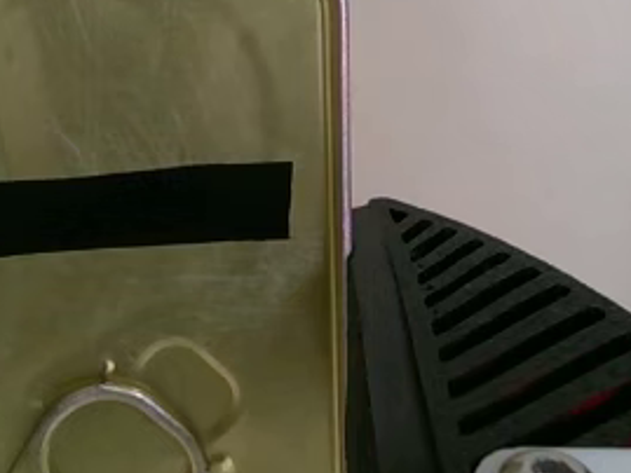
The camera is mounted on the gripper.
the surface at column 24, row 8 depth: 11 centimeters
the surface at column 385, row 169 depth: 18 centimeters
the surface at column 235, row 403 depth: 12 centimeters
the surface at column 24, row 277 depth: 11 centimeters
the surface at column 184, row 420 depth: 12 centimeters
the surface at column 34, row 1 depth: 11 centimeters
